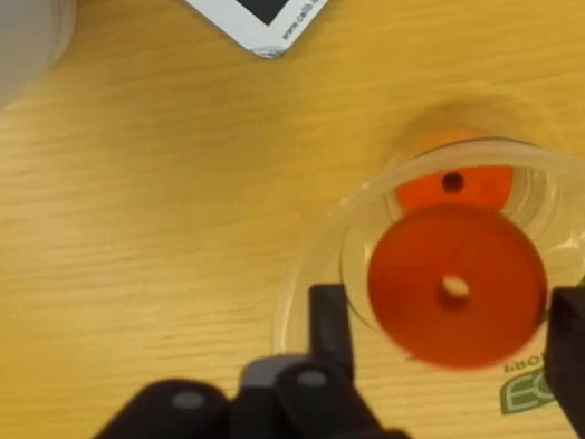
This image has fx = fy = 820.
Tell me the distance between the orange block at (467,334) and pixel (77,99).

about 0.170 m

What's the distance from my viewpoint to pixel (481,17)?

about 0.253 m

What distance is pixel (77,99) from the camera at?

about 0.286 m

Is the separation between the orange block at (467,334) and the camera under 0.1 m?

no

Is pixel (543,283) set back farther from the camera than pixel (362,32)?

no

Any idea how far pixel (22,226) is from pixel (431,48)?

about 0.165 m

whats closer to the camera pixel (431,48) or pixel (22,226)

pixel (431,48)

